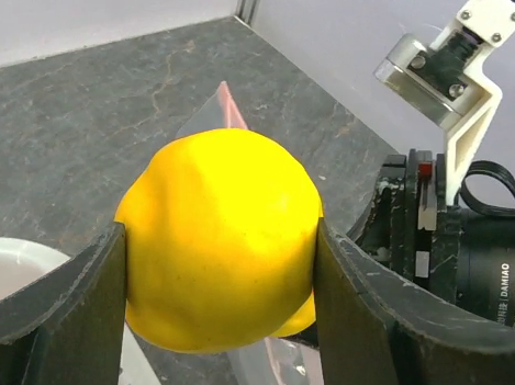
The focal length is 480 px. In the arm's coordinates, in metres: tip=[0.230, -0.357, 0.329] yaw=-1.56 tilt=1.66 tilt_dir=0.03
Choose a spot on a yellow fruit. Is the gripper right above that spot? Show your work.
Yellow fruit: pixel (220, 208)
Spot straight below the gripper: (223, 233)
Offset right in the image ≈ -0.005 m
Offset up in the image ≈ -0.007 m (measured parallel to the ground, though from here the point appears above the landing spot)
Image right, in the arm's axes = (cos(yaw), sin(yaw)) = (cos(-1.56), sin(-1.56)) = (0.011, -1.000)
Image up, in the arm's axes = (-sin(yaw), cos(yaw)) = (1.000, 0.011)
Move = offset right * image right + offset up * image up = -0.005 * (0.011, -1.000) + (-0.007) * (1.000, 0.011) = (-0.007, 0.005) m
Target = tip + move = (0.230, -0.357) + (-0.007, 0.005) = (0.223, -0.352) m
Length of the move = sqrt((-0.007)^2 + 0.005^2) = 0.009 m
Lined up (within 0.02 m)? 0.009 < 0.02, so yes
